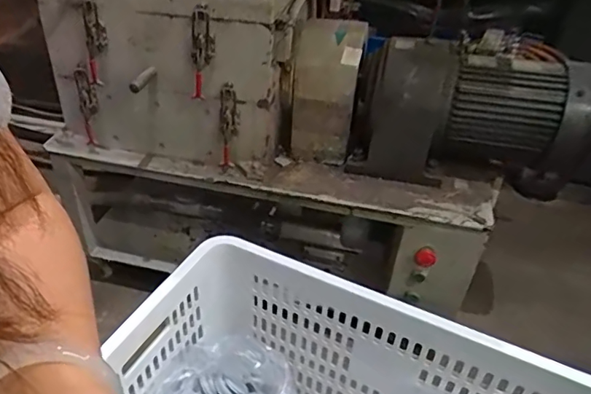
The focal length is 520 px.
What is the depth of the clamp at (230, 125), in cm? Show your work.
Edges: (229, 81), (227, 168)
Physical size ≈ 17.9 cm
Size in pixels = √((229 − 227)² + (168 − 81)²) = 87 px
Depth = focal length × physical size ÷ size in pixels = 520 × 17.9 ÷ 87 = 107.0 cm
